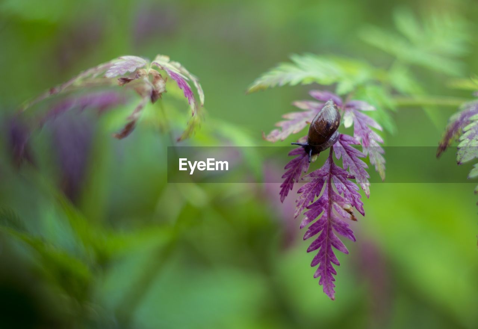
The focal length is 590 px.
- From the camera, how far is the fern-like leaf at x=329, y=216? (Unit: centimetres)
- 14.5 centimetres
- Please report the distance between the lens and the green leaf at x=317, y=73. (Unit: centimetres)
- 17.7 centimetres
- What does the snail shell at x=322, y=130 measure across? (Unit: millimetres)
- 8 millimetres
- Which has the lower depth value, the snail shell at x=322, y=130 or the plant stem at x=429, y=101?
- the snail shell
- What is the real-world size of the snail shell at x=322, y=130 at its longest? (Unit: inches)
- 0.6 inches
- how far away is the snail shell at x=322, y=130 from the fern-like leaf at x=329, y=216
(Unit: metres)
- 0.021 metres
